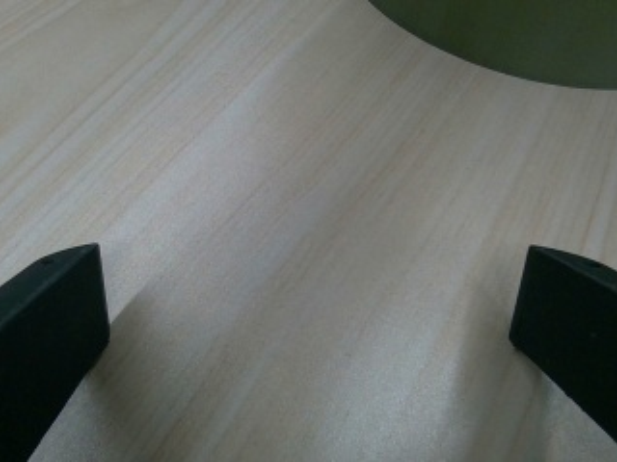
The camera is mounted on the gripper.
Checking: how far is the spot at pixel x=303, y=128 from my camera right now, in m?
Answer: about 0.128 m
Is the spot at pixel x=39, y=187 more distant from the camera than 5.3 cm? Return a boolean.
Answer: true
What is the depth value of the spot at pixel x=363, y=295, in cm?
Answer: about 10.6 cm
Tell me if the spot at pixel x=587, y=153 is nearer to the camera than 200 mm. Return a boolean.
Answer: true
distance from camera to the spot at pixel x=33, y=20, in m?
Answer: about 0.142 m
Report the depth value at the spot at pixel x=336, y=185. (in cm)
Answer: about 12.0 cm
